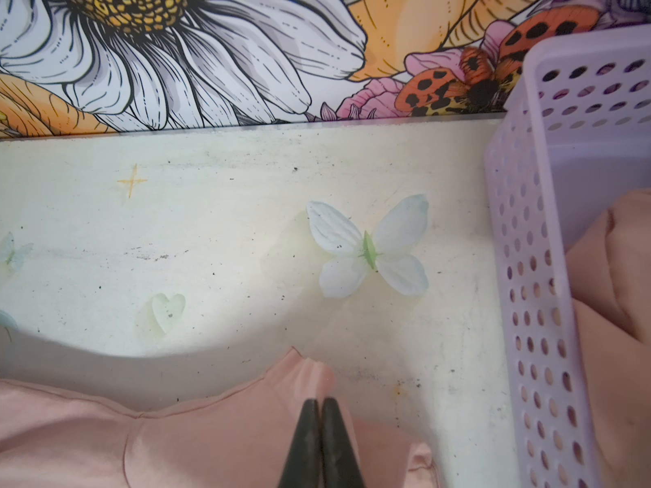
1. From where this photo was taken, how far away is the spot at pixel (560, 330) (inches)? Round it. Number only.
5
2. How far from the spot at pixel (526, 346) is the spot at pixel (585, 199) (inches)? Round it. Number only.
5
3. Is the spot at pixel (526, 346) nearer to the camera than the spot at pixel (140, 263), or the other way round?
spot at pixel (526, 346)
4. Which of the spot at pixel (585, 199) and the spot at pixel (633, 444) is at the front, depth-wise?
spot at pixel (633, 444)
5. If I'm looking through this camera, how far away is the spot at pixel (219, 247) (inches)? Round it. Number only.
10
